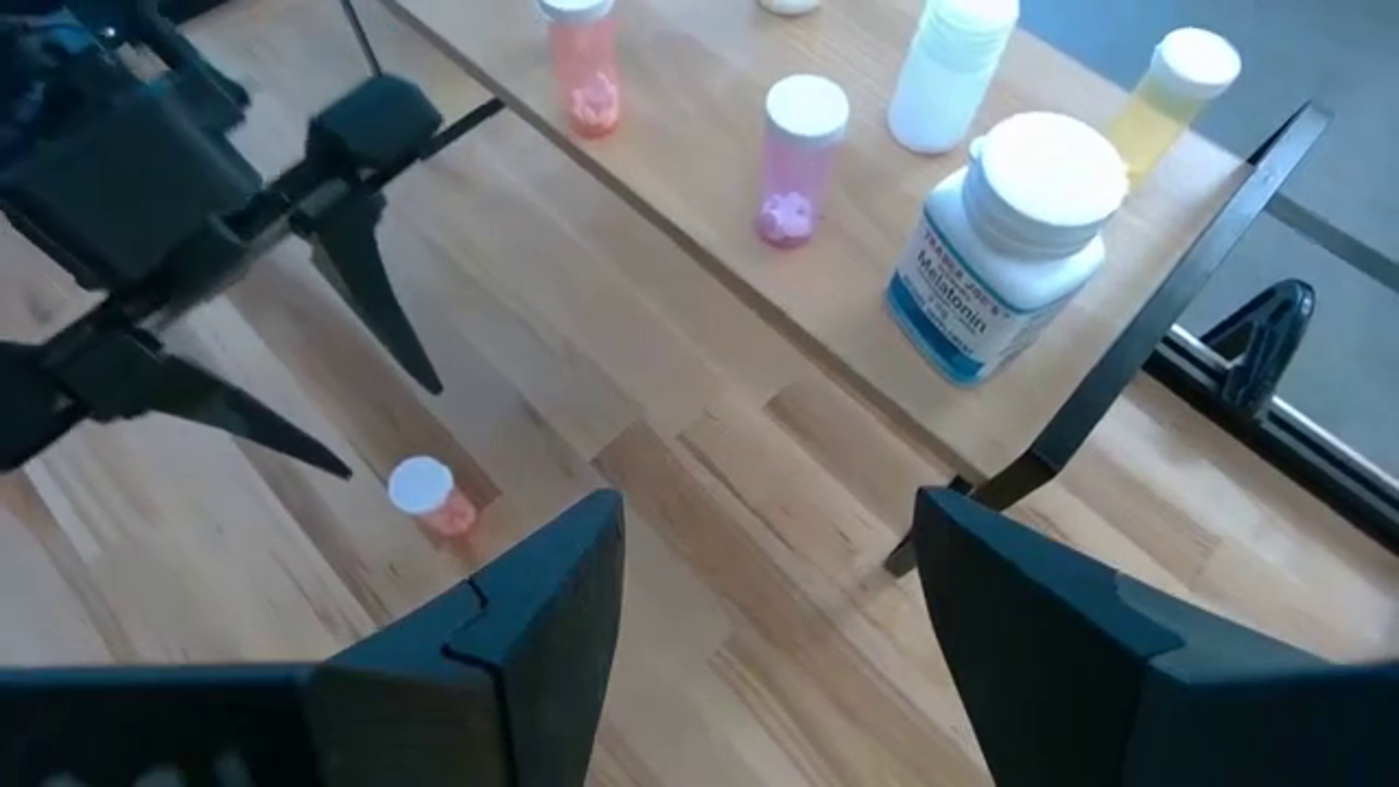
The plain white bottle at x=958, y=42, when compared with the yellowish bottle at x=1192, y=73 in the photo, sits on the left.
If the robot picked up the pale pink bottle at x=425, y=495, it would carry it to the plain white bottle at x=958, y=42 by moving it to the right in the frame.
The plain white bottle at x=958, y=42 is the target; the vertical direction the pale pink bottle at x=425, y=495 needs to travel in the image is up.
